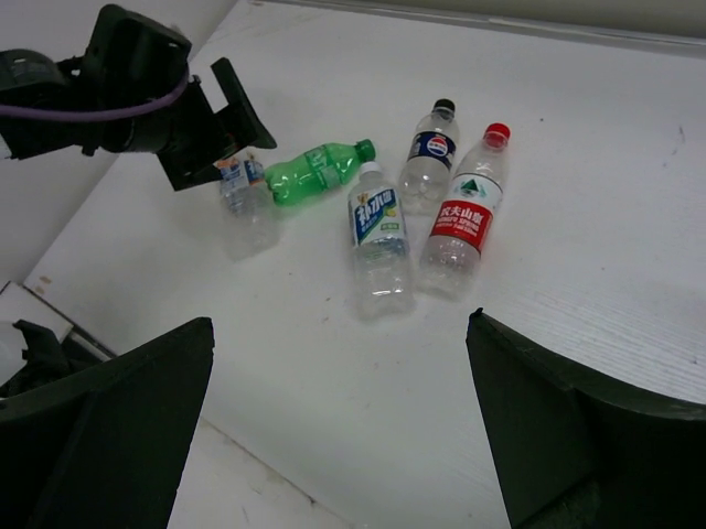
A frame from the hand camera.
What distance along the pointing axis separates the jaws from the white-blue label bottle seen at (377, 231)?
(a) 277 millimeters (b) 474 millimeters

(a)

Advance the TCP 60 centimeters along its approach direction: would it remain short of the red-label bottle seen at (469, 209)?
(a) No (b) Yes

(a)

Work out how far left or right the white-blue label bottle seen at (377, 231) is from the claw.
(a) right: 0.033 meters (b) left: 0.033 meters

(a)

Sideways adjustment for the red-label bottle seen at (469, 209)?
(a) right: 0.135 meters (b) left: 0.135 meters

(a)

